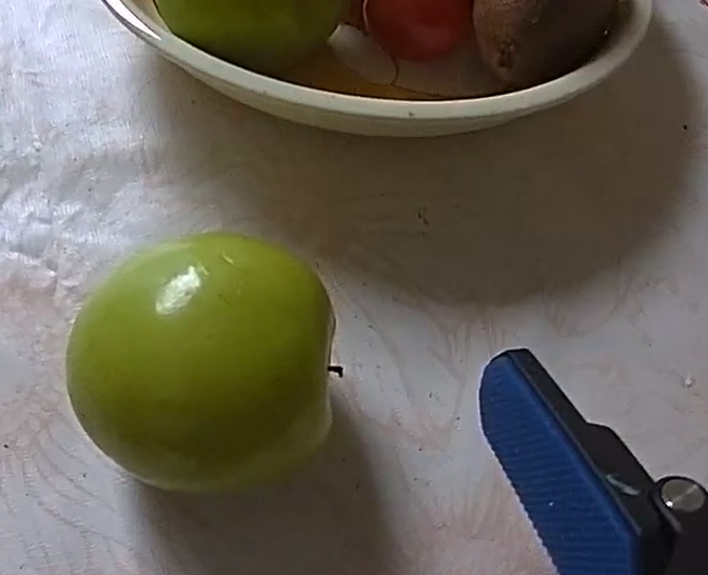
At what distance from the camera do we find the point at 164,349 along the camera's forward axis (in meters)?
0.108

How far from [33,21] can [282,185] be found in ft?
0.373

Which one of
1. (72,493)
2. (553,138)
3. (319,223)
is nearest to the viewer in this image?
(72,493)

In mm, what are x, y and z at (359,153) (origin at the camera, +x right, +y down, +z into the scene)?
(2, -38, 184)

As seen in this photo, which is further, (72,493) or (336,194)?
(336,194)

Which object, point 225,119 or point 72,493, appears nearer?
point 72,493

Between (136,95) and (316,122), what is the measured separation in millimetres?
62

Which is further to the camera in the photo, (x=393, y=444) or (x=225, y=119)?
(x=225, y=119)

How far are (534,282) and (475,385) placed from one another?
3.4cm

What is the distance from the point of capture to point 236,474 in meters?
0.116

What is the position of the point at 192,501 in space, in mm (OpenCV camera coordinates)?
(-35, 50, 141)

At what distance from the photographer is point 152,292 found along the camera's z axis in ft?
0.368

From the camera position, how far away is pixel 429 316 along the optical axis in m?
0.166

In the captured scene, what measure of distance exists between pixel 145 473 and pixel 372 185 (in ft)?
0.330

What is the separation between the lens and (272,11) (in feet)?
0.500

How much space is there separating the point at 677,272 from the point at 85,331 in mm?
163

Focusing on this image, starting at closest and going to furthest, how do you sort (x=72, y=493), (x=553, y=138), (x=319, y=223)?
1. (x=72, y=493)
2. (x=319, y=223)
3. (x=553, y=138)

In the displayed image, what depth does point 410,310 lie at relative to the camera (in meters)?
0.166

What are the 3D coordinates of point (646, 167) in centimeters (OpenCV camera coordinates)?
(9.7, -3.4, 19.4)

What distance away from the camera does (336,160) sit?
0.596 ft

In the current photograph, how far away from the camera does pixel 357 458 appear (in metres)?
0.150

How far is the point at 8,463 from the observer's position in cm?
13.7
